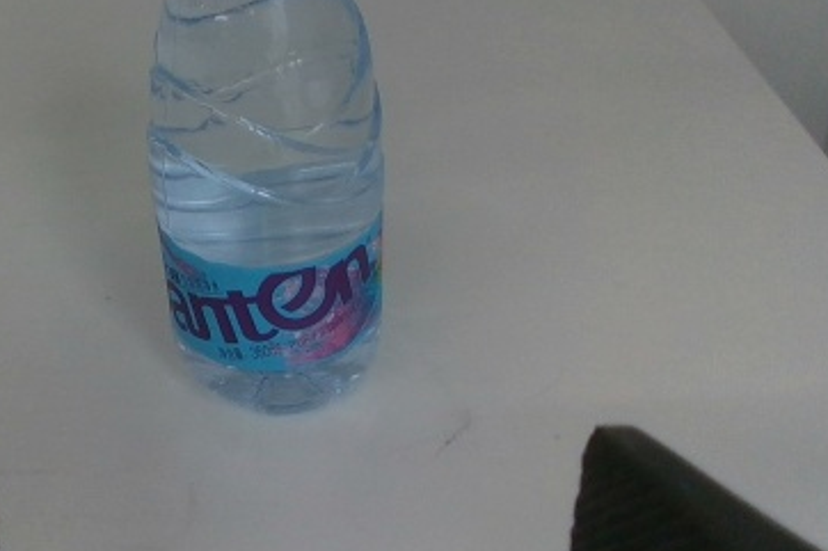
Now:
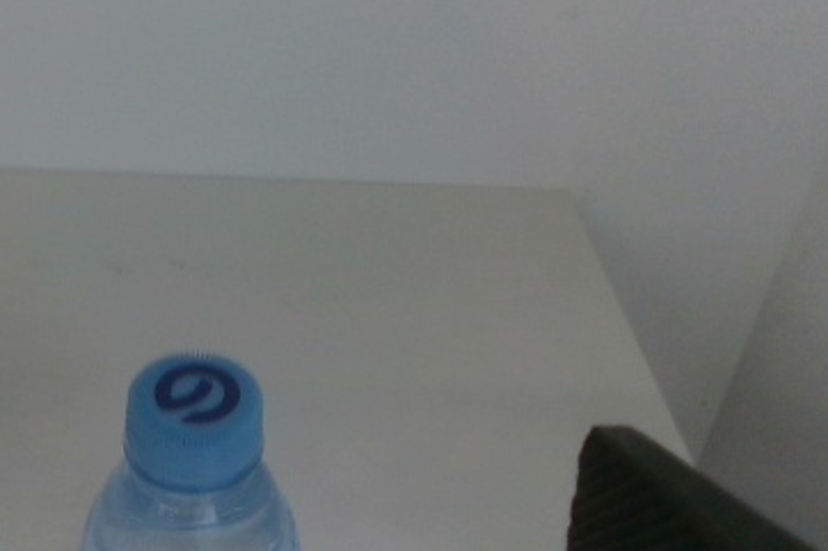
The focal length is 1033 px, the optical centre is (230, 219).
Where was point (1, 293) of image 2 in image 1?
[74, 50]
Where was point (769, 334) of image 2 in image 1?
out of view
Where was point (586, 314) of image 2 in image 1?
[665, 9]
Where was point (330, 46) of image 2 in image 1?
out of view
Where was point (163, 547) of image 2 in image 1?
out of view
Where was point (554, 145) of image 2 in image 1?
out of view
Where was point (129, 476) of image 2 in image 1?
out of view
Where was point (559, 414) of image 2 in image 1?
[642, 85]
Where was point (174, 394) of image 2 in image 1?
out of view
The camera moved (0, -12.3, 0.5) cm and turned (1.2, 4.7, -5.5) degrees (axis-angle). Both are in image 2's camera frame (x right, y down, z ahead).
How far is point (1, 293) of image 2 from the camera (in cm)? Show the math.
Match in image 1: (74, 50)
Lens distortion: small
Without the rotation = (74, 50) rotated by (-1.2, -4.7, 5.5) degrees = (3, 51)
Disparity in y = 51 - 293 = -242 px
Pixels from centre = 51 - 219 = -168 px
Depth = (focal length * move down - pixels from centre * move ahead) / disparity = (1033 * (-12.3) - (-168) * 0.5) / (-242) = (-12705.9 - (-84)) / (-242) = -12621.9 / (-242) = 52.2 cm
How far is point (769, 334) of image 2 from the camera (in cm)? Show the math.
Match in image 1: out of view, so can't triangulate
Depth by eye ~ 67.4 cm
